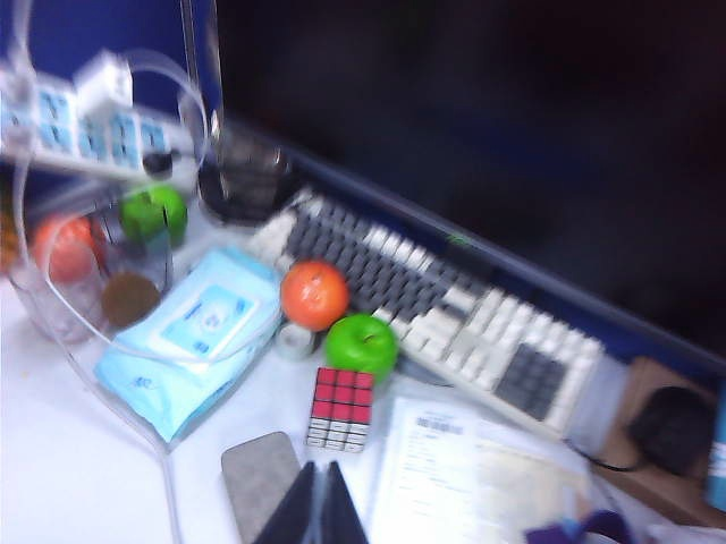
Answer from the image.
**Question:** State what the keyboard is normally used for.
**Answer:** Typing on a computer

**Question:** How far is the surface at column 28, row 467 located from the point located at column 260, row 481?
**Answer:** About 215mm.

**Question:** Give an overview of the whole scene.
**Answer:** A cluttered white desk sits in front of a large dark screen, with a keyboard, a pack of wipes, a puzzle cube, papers and some round fruit-like items on it. A power strip and pale cables are on the left, and dark gripper fingers show at the bottom edge.

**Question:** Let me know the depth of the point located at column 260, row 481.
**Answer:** About 460mm.

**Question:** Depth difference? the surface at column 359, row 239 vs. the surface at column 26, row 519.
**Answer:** About 234mm.

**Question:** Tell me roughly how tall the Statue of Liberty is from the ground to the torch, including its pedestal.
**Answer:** It is about 93 metres tall, including its pedestal.

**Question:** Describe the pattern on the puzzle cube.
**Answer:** The puzzle cube has a grid of squares, with red ones on one face and white ones on another, separated by dark lines.

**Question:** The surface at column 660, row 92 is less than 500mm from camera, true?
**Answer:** Yes.

